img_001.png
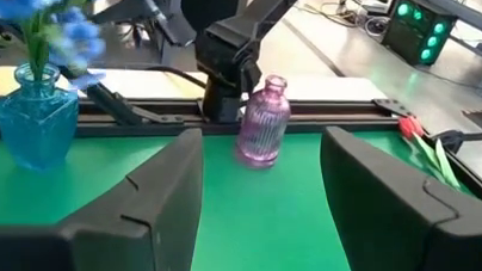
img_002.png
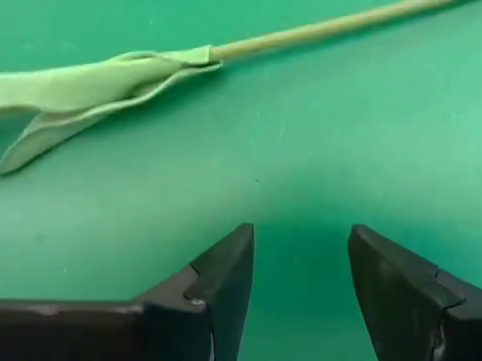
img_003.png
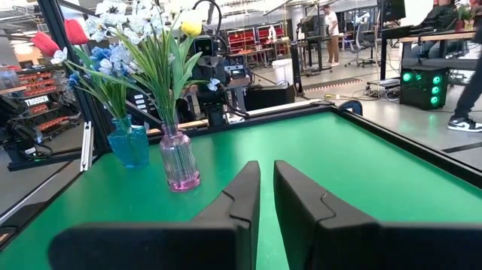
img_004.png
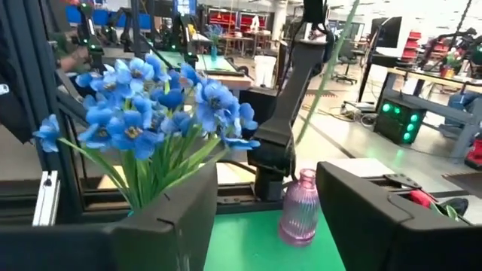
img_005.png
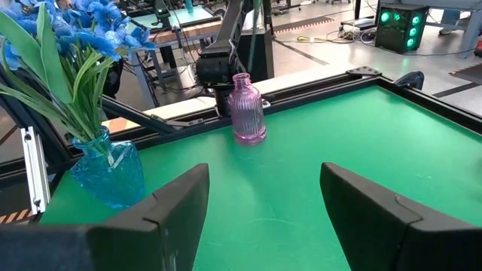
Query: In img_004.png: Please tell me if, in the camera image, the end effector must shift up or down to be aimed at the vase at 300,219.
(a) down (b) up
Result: (a)
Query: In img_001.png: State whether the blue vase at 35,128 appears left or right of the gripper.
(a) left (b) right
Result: (a)
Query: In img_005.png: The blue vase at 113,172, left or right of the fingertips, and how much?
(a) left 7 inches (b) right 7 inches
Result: (a)
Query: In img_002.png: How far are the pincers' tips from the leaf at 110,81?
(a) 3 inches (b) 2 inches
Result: (a)
